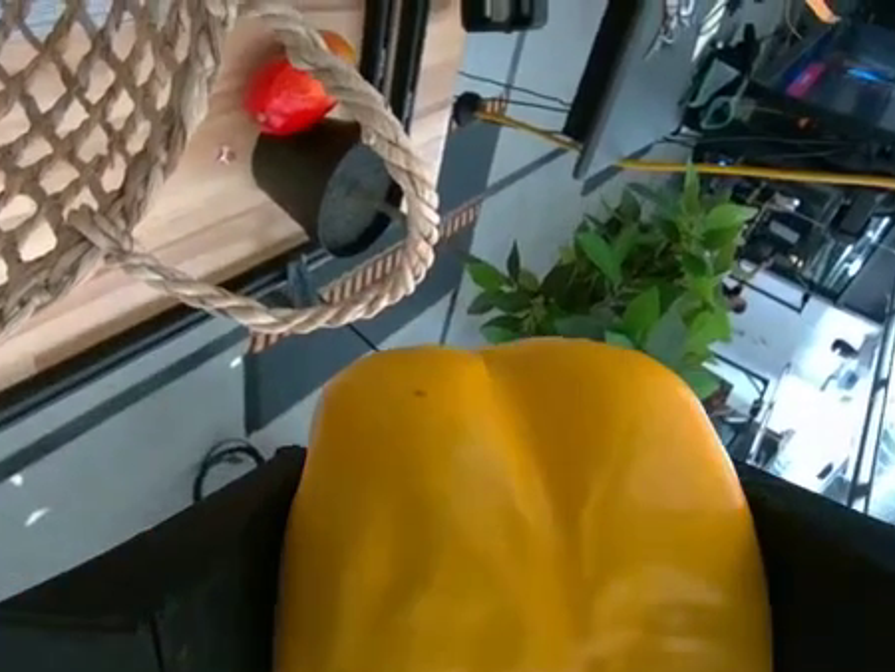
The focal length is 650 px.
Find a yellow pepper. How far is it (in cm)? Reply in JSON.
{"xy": [524, 577], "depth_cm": 7.5}
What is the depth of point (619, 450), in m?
0.081
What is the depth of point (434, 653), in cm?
7.2
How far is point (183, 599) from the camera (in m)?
0.064
